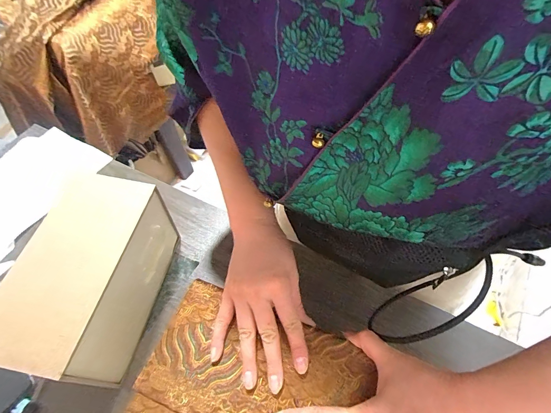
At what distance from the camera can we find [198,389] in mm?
307

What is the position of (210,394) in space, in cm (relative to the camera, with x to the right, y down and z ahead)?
(-6.3, 18.2, 30.4)

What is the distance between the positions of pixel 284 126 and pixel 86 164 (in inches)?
36.99

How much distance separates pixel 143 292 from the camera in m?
0.498

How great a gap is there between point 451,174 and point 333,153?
7.8 centimetres

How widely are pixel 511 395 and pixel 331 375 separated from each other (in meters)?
0.143

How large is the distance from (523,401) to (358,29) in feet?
0.849

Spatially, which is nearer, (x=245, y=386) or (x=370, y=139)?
(x=370, y=139)

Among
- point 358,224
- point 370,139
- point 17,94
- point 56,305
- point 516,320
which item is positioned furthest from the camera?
point 516,320

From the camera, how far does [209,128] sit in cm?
37.8

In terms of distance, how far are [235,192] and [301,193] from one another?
13.6 centimetres

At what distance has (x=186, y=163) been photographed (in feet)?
5.126

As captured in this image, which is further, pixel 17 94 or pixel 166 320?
pixel 17 94

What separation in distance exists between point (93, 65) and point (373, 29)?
3.234 feet

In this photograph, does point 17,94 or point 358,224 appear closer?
point 358,224

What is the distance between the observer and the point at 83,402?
0.465 m

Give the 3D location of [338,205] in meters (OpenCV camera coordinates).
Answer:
(0.050, -0.001, 0.249)

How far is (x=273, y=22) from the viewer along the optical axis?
0.631 ft

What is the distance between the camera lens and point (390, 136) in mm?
199

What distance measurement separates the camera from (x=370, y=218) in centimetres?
23.9

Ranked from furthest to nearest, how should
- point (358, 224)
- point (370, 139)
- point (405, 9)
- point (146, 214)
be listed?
1. point (146, 214)
2. point (358, 224)
3. point (370, 139)
4. point (405, 9)

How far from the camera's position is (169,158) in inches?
59.54

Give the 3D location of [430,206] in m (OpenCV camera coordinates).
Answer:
(0.104, 0.000, 0.211)
